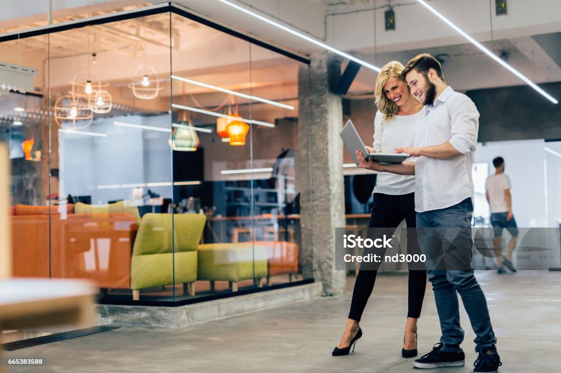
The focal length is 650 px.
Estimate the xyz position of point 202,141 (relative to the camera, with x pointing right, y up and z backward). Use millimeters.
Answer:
(-1122, 646, -9469)

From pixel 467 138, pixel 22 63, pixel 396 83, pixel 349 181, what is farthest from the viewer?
pixel 349 181

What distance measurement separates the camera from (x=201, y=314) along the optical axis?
17.5 ft

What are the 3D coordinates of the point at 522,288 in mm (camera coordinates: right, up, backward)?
(2771, -1168, -7477)

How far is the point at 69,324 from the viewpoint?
5.66 ft

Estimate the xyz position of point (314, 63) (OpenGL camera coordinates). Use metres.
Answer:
(0.38, 1.40, -7.40)

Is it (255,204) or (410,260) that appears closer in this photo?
(410,260)

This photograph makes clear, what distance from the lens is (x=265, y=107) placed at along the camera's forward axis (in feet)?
23.2

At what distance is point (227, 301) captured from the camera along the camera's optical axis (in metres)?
5.66

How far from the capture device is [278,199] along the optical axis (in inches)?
291

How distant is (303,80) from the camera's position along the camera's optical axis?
24.3 ft

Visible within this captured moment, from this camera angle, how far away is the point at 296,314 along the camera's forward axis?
18.7 feet

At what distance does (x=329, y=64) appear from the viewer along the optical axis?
734 cm

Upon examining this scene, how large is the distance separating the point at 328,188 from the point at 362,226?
299 centimetres

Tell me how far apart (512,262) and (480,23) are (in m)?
5.76

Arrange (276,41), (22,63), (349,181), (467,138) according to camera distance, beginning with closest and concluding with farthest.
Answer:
(467,138) → (22,63) → (276,41) → (349,181)

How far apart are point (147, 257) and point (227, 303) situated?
2.58ft

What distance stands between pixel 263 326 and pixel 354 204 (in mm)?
6329

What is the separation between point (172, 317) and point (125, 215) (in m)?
1.05

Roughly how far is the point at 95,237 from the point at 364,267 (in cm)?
286

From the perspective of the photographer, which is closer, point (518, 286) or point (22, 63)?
point (22, 63)

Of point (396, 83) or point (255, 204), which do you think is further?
point (255, 204)

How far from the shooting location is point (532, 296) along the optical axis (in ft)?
21.9
